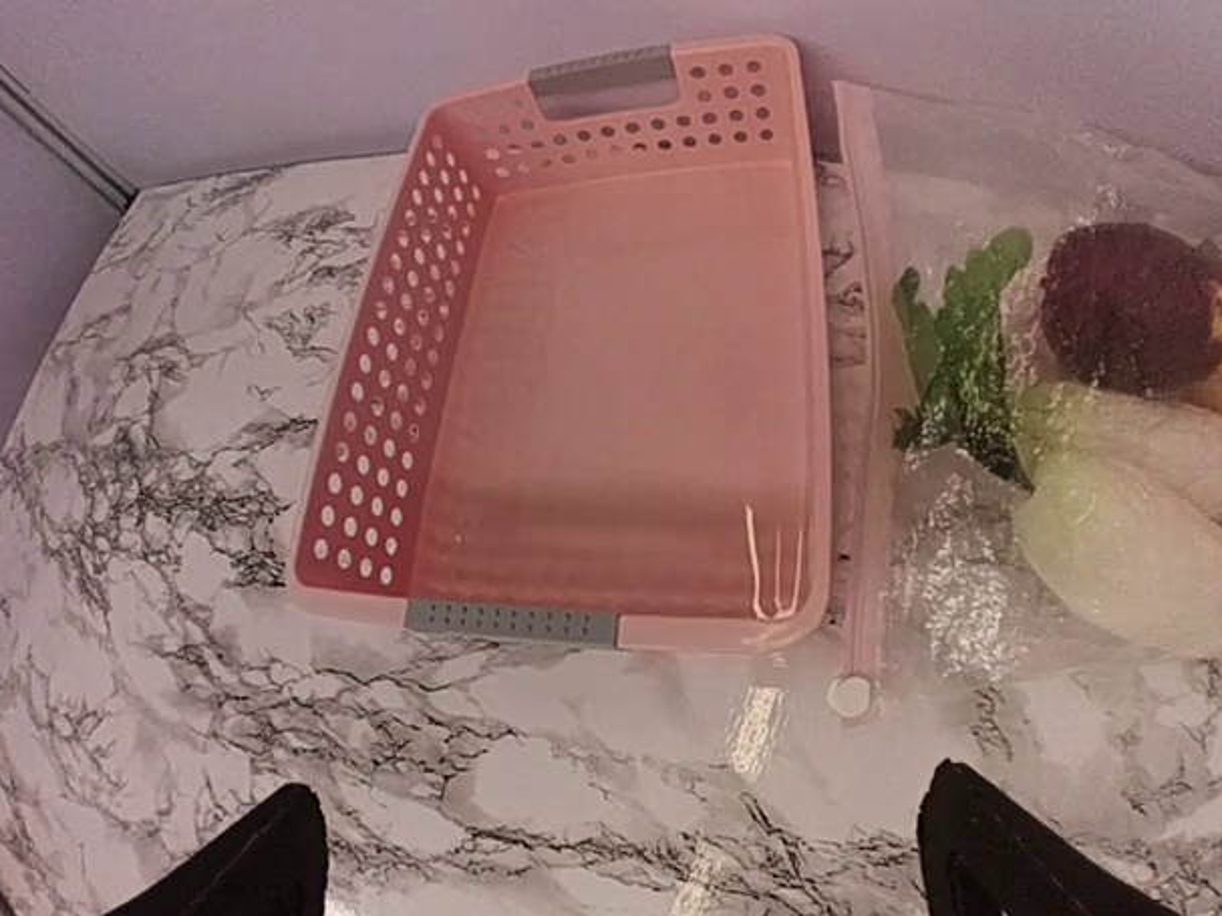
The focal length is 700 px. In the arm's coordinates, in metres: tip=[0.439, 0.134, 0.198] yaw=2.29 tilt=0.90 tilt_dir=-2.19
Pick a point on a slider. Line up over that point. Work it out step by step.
Slider: at (850, 697)
Spot straight below the gripper: (743, 782)
Gap right in the picture ~ 0.045 m
Gap up in the picture ~ 0.030 m
Picture right, in the arm's axes = (cos(yaw), sin(yaw)) = (cos(2.29), sin(2.29)) = (-0.659, 0.752)
Picture up, in the arm's axes = (-sin(yaw), cos(yaw)) = (-0.752, -0.659)
Move = gap right * picture right + gap up * picture up = 0.045 * (-0.659, 0.752) + 0.030 * (-0.752, -0.659) = (-0.052, 0.014) m
Target = tip + move = (0.439, 0.134) + (-0.052, 0.014) = (0.387, 0.148) m
Distance to move = sqrt((-0.052)**2 + 0.014**2) = 0.054 m
Lined up already (within 0.02 m)? 0.054 >= 0.02, so no
